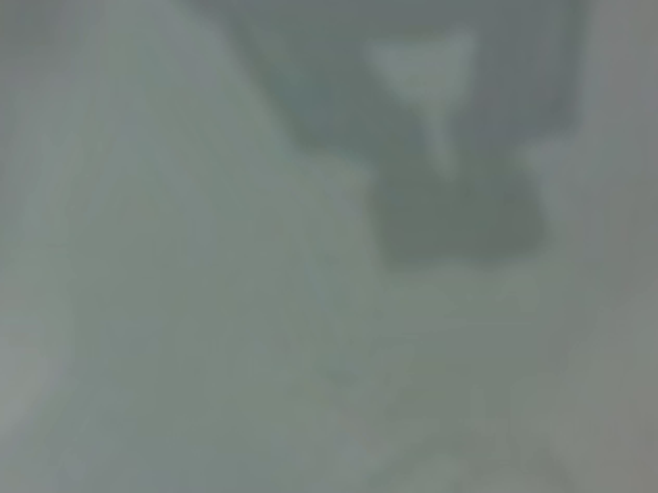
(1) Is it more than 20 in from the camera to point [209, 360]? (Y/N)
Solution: N.
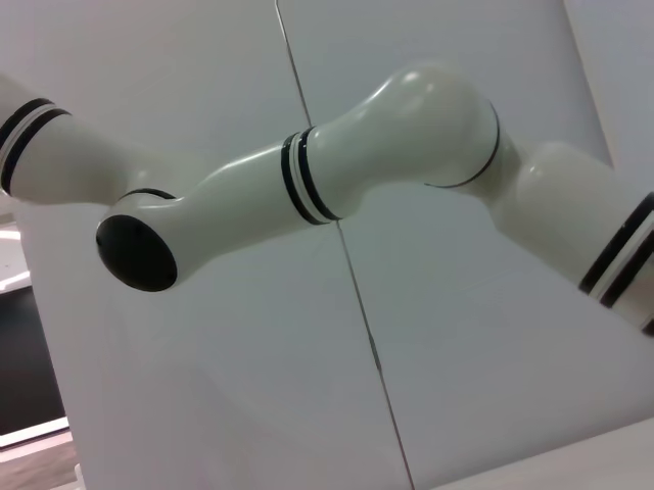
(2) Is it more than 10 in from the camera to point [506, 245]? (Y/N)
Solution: Y.
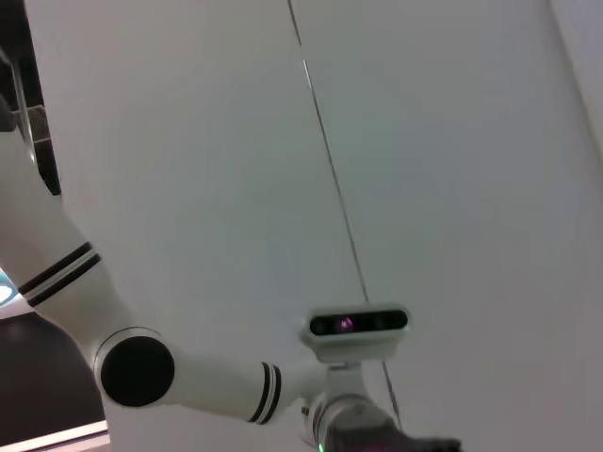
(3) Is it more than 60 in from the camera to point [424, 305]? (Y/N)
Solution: N.
